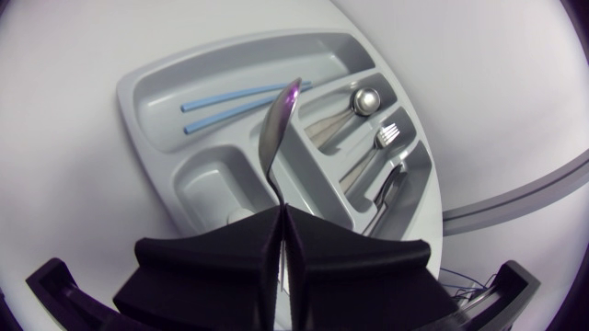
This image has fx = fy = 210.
Question: What is the depth value of pixel (302, 221)?
Answer: 75 millimetres.

Question: Tell me how far into the scene pixel (405, 136) sits, measured from the camera.
Answer: 314 millimetres.

Question: Distance of pixel (285, 78) from the lens?
Answer: 257 millimetres.

Question: What depth does the camera see pixel (378, 216) at?
Answer: 255 millimetres.

